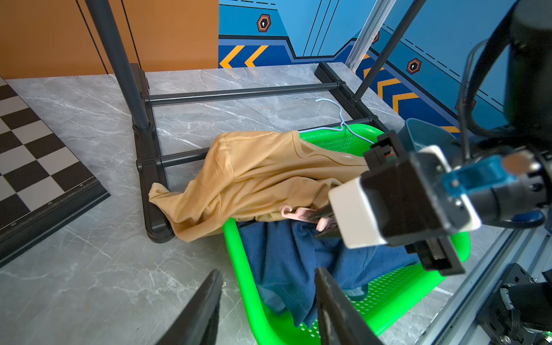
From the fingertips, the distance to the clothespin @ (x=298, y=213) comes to 122 mm.
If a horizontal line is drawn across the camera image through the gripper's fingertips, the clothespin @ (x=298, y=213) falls above it.
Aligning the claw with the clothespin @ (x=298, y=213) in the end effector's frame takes 31 mm to the right and 49 mm down.
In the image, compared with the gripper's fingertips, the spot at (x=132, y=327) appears lower.
